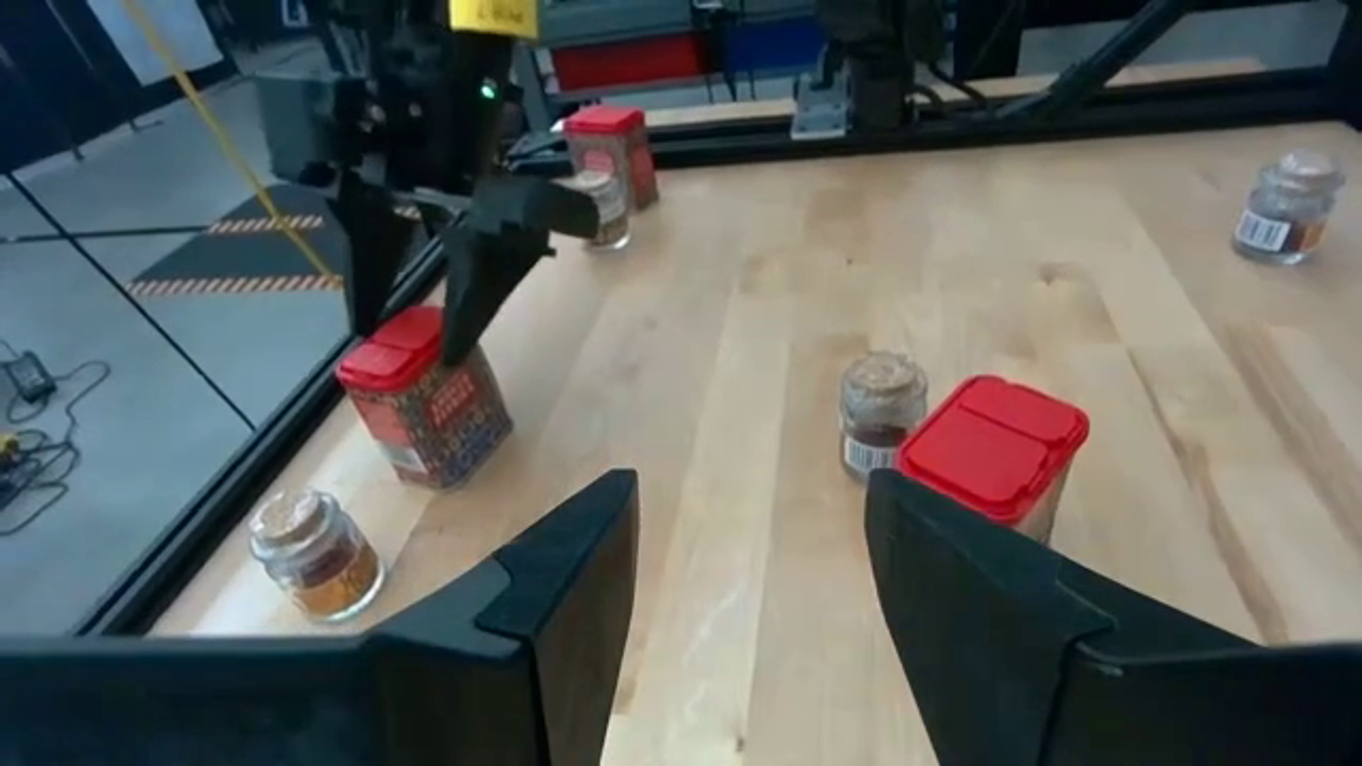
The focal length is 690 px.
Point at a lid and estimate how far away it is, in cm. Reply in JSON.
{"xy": [994, 443], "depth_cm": 24.0}
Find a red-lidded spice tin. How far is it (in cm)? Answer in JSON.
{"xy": [433, 407], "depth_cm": 35.7}
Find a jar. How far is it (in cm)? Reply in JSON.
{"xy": [313, 552], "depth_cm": 30.1}
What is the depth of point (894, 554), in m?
0.094
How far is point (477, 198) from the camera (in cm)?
30.1
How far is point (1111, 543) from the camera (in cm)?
29.3
